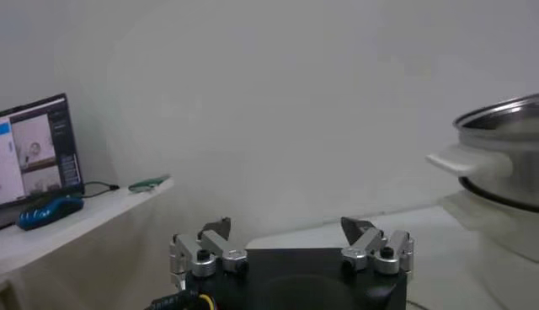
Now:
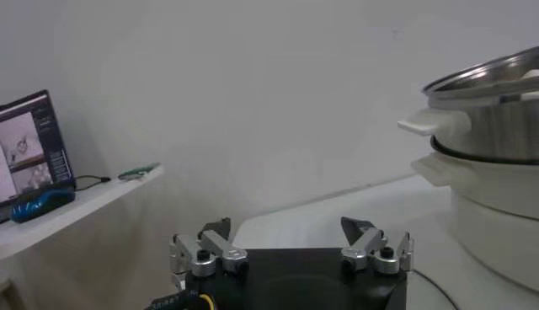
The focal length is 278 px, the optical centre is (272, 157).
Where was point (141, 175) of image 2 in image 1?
[152, 188]
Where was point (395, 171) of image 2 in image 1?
[411, 200]
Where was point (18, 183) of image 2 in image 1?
[27, 184]
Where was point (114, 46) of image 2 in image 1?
[134, 55]
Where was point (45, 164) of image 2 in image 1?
[55, 167]
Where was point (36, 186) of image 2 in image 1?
[45, 189]
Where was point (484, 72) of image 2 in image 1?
[520, 108]
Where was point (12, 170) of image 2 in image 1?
[23, 171]
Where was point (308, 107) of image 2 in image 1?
[325, 128]
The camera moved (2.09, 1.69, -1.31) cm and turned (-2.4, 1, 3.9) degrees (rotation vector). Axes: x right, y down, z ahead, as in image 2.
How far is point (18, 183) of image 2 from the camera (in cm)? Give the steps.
Same point in image 1: (27, 184)
Lens distortion: small
Corrected for the turn = (27, 184) rotated by (2.4, -1, -3.9) degrees = (21, 190)
Shift in y = 190 - 183 = 7 px, too small to triangulate
Estimated depth: about 71.2 cm
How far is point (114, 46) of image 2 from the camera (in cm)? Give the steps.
Same point in image 1: (134, 55)
Lens distortion: small
Corrected for the turn = (134, 55) rotated by (2.4, -1, -3.9) degrees = (118, 51)
Shift in y = 51 - 46 = 5 px, too small to triangulate
Estimated depth: about 70.9 cm
